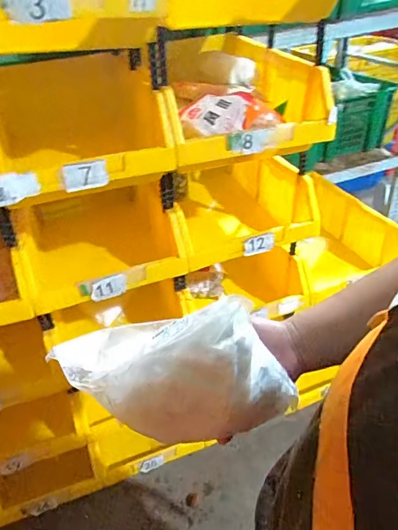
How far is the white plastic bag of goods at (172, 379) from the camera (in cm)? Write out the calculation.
Opposite edges: (48, 359), (249, 305)
Real size ~ 21.0 cm
Size in the image = sqrt((249 - 48)**2 + (359 - 305)**2) = 208 px
Focal length ~ 410 px
Depth = focal length * real size / size in the image = 410 * 21.0 / 208 = 41.4 cm
